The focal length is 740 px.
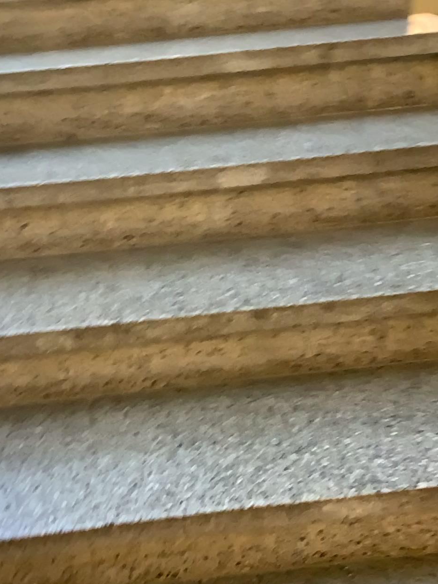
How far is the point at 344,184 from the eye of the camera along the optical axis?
1562 millimetres

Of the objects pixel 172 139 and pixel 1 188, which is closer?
pixel 1 188

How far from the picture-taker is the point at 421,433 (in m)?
1.20

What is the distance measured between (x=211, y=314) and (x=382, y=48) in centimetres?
83

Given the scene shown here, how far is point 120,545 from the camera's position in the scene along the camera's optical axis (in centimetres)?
112

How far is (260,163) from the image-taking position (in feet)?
4.96

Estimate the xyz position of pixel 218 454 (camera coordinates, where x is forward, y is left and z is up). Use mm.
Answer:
(1176, 1, -257)

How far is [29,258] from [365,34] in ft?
3.03

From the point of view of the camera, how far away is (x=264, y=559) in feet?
3.82

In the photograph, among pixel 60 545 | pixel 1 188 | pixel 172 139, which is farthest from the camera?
pixel 172 139

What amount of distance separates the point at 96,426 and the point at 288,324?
38 cm

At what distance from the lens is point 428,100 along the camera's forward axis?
178 centimetres

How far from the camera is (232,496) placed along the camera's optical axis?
1.09 meters

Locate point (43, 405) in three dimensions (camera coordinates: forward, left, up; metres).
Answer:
(1.33, 0.32, -0.21)

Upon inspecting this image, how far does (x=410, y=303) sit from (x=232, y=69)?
0.72 metres

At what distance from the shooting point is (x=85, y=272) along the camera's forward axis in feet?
4.77

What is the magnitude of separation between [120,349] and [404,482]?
53cm

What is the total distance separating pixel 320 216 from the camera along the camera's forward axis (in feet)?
5.18

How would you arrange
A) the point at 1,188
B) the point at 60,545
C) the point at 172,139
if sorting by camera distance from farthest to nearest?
the point at 172,139 → the point at 1,188 → the point at 60,545

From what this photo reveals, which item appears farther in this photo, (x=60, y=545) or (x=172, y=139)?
(x=172, y=139)

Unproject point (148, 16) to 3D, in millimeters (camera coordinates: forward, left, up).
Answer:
(1949, 183, 713)

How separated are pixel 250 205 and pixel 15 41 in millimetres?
823
